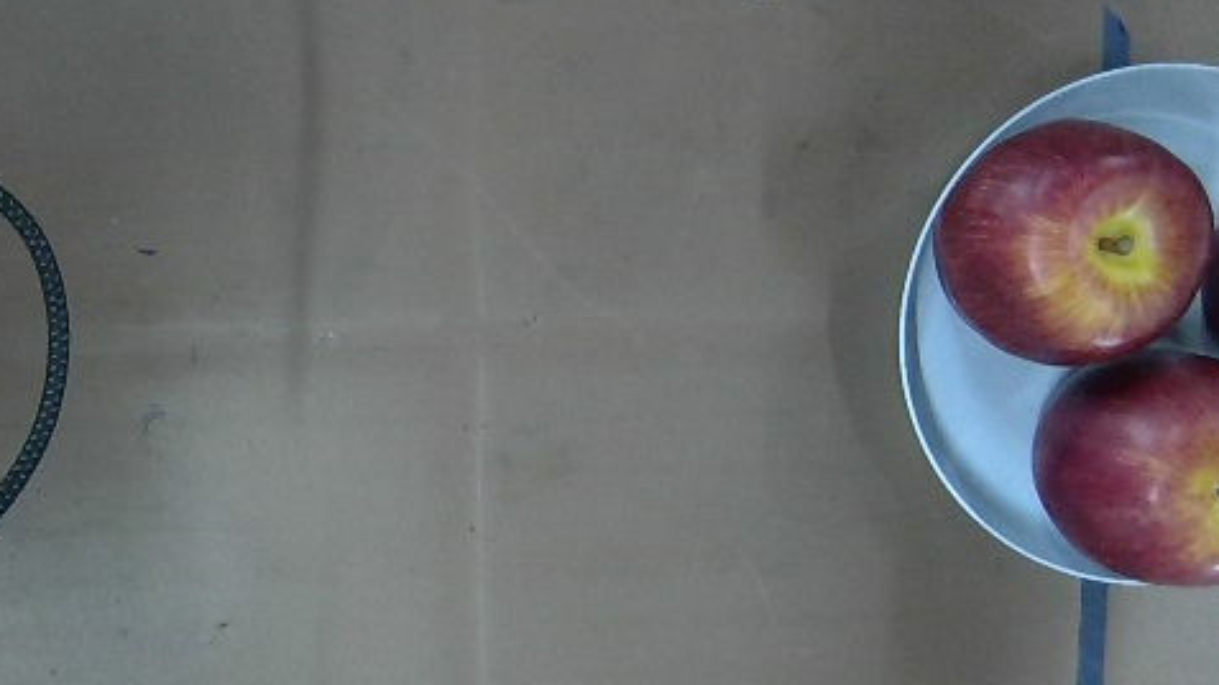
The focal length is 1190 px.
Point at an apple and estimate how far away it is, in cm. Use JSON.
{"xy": [1074, 238], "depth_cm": 36.0}
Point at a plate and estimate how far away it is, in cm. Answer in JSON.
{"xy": [977, 397], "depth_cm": 42.6}
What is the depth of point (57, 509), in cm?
44.2
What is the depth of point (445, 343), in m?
0.435
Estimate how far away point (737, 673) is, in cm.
44.9
